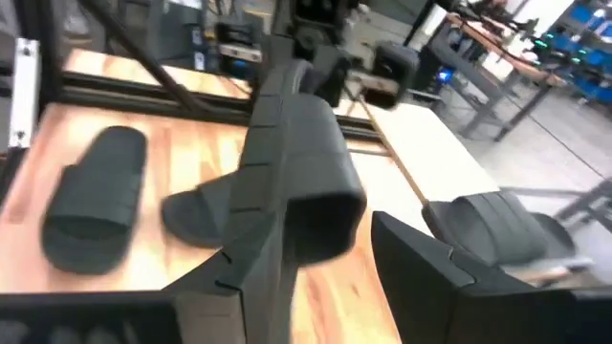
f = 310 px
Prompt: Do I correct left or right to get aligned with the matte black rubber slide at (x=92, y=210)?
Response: Left

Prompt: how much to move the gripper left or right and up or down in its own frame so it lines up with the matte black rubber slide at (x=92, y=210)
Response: Left by 10.1in, then down by 4.6in

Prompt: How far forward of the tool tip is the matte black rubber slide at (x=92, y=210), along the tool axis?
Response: About 8.8in

